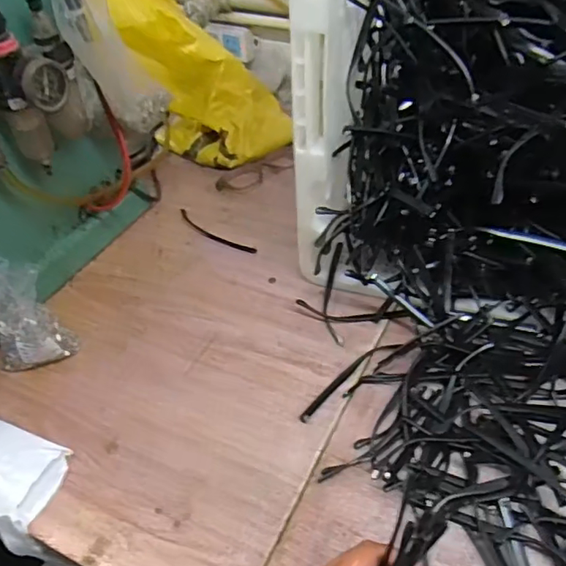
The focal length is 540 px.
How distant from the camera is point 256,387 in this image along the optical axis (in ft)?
1.742

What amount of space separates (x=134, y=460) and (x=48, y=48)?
1.278 feet

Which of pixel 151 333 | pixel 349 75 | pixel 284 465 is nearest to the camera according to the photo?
pixel 284 465

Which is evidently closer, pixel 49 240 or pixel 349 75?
pixel 349 75

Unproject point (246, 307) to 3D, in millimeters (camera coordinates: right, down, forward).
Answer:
(-41, 29, 605)

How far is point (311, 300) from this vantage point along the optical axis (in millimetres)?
608

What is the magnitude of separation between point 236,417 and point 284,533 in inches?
4.76

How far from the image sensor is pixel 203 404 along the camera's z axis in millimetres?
523

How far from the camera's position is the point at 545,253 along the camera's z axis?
517mm

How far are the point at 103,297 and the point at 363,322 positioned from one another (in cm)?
30.5

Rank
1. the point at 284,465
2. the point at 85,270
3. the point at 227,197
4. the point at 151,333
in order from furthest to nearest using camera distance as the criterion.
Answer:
the point at 227,197, the point at 85,270, the point at 151,333, the point at 284,465

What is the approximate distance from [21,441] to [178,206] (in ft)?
1.242

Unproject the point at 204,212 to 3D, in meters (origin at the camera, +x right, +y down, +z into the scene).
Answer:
(-0.106, -0.092, 0.746)

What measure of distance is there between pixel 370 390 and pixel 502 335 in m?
0.149

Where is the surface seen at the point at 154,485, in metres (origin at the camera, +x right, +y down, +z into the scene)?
(-0.113, 0.179, 0.465)

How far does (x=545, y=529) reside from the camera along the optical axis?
400 millimetres

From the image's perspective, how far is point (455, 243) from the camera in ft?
1.807

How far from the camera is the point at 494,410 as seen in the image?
464 millimetres

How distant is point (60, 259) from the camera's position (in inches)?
25.64

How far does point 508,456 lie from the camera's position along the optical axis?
16.96 inches

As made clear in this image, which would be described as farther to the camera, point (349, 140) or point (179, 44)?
point (179, 44)

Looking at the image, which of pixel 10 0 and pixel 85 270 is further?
pixel 85 270

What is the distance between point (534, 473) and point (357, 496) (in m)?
0.141
